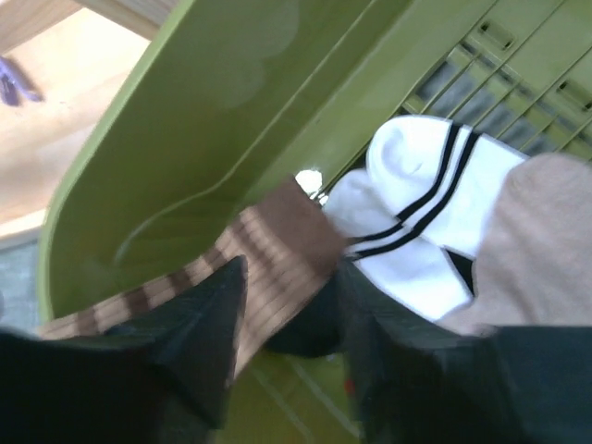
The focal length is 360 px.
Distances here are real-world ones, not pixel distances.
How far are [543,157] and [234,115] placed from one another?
0.186 metres

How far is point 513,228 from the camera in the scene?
8.62 inches

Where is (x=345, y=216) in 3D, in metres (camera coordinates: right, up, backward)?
(0.030, 0.002, -0.256)

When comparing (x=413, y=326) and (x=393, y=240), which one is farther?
(x=393, y=240)

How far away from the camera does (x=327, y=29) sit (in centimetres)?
21.4

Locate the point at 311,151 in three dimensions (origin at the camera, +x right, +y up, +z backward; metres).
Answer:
(0.006, 0.053, -0.278)

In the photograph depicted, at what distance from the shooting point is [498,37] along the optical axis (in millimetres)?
238

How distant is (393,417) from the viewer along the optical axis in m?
0.066

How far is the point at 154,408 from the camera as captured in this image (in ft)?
0.212

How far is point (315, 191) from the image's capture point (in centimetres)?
27.7

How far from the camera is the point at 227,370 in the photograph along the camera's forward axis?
11.9 cm

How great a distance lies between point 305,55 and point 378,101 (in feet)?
0.234

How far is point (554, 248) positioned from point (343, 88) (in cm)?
17.3

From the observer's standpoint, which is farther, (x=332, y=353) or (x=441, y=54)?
(x=332, y=353)

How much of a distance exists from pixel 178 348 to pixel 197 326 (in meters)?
0.012

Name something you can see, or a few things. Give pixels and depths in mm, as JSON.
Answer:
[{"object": "beige sock", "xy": [546, 240], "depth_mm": 212}]

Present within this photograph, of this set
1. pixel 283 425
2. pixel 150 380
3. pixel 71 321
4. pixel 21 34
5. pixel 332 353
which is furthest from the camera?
pixel 21 34

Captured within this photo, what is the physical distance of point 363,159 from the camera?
0.267m
